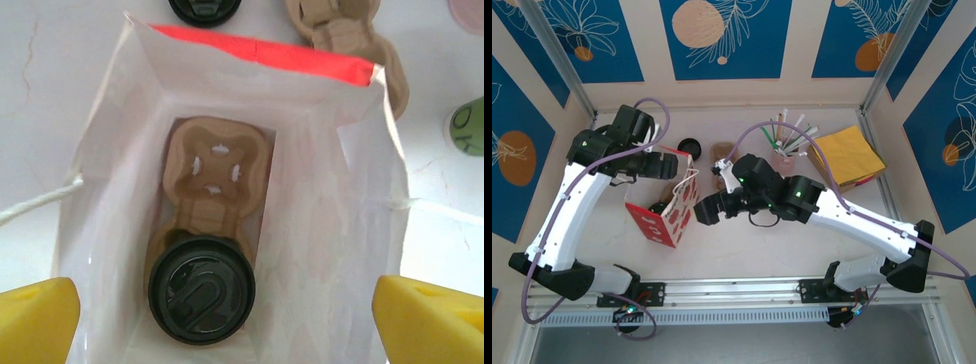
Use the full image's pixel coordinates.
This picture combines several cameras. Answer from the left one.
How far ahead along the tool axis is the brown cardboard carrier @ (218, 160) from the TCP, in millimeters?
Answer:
Around 285 millimeters
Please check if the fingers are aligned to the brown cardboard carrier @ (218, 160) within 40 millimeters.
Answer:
No
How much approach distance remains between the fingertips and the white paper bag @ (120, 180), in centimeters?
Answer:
Around 11.1 centimeters
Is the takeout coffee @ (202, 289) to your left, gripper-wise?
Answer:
Yes
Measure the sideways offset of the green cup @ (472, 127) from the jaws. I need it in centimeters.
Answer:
Right: 27.1 centimeters
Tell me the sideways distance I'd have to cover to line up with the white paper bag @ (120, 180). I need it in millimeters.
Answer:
Left: 64 millimeters
